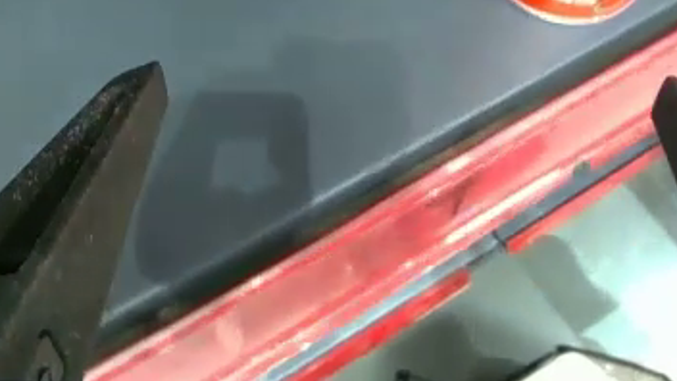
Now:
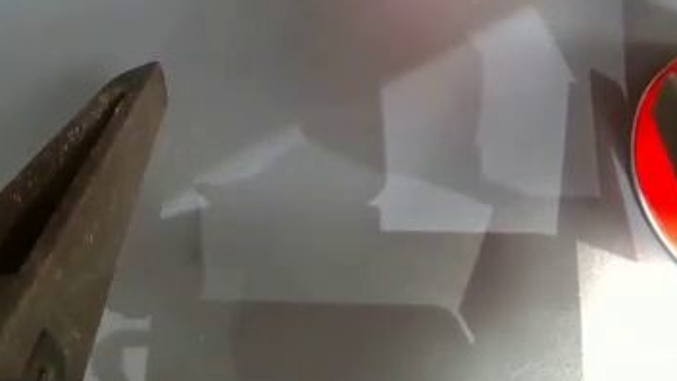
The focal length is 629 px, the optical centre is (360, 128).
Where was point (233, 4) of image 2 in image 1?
out of view
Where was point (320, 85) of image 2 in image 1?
out of view
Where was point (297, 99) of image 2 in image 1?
out of view
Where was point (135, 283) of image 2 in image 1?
out of view
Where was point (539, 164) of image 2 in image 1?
out of view
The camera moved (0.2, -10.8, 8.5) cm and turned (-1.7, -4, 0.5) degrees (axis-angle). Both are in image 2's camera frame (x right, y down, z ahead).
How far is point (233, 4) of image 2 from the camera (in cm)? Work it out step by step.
Same point in image 1: out of view, so can't triangulate
Estimated depth ≈ 17.0 cm
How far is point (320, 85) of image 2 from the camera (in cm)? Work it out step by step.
Same point in image 1: out of view, so can't triangulate
Estimated depth ≈ 16.4 cm
